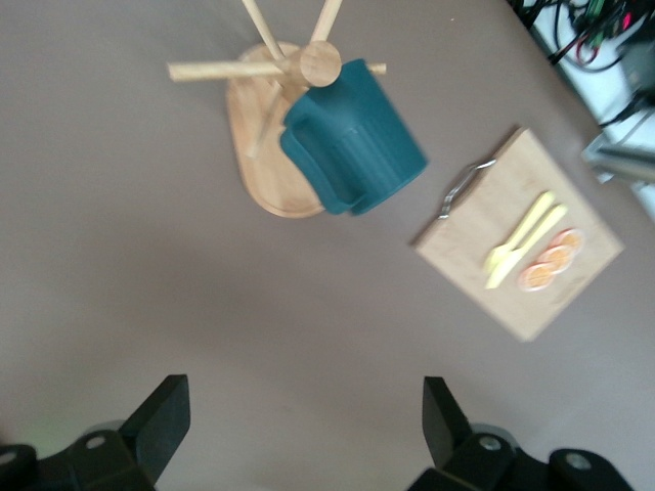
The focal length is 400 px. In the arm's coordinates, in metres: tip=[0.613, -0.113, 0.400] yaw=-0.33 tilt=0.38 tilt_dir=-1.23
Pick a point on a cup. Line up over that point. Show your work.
Cup: pixel (346, 138)
Going straight down, the gripper lands at: (249, 189)
Error right in the image ≈ 0.059 m
Error up in the image ≈ 0.088 m
Image right, in the arm's axes = (cos(yaw), sin(yaw)) = (cos(-0.33), sin(-0.33)) = (0.946, -0.324)
Image up, in the arm's axes = (-sin(yaw), cos(yaw)) = (0.324, 0.946)
Move = error right × image right + error up × image up = 0.059 × (0.946, -0.324) + 0.088 × (0.324, 0.946) = (0.084, 0.064) m
Goal = tip + move = (0.613, -0.113) + (0.084, 0.064) = (0.697, -0.049) m
Length of the move = √(0.084² + 0.064²) = 0.106 m
Lined up to begin with (within 0.02 m)? 0.106 ≥ 0.02, so no
